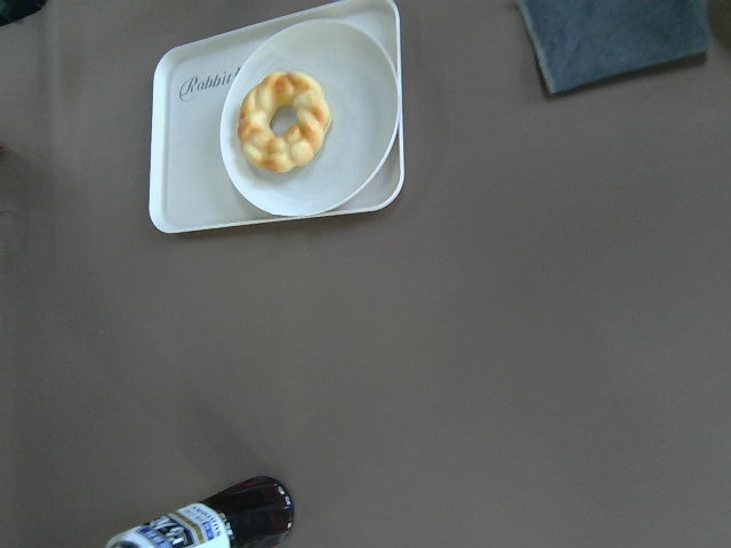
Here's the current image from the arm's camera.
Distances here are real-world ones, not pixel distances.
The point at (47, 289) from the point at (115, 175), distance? 17.5 cm
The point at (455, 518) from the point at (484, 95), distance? 37.2 cm
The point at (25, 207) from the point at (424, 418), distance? 60.5 cm
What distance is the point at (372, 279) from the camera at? 50.0 cm
